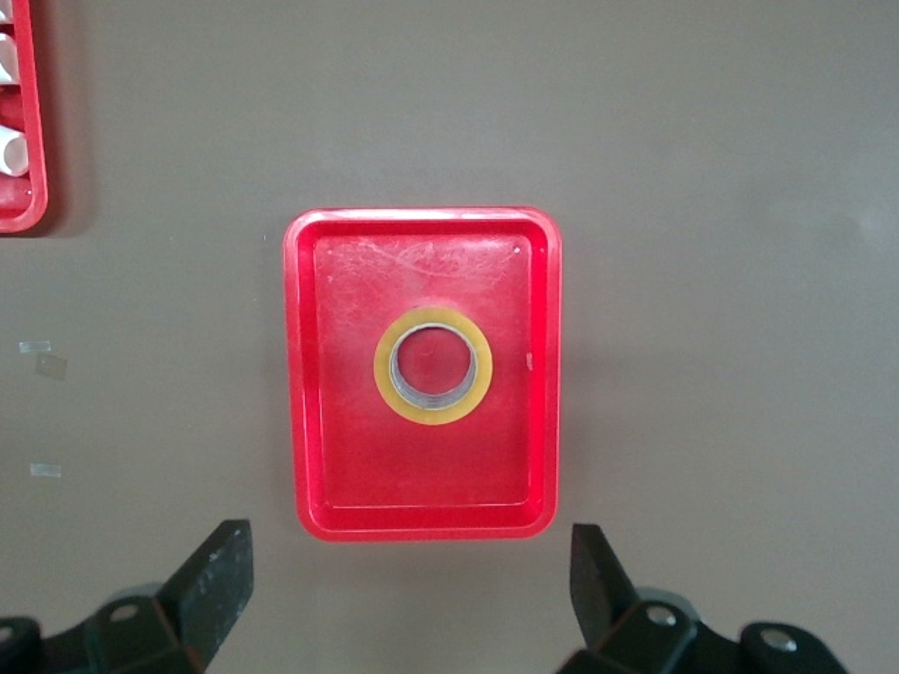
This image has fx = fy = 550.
the tape at (x=423, y=407) distance (gripper tips) ... 34.6 cm
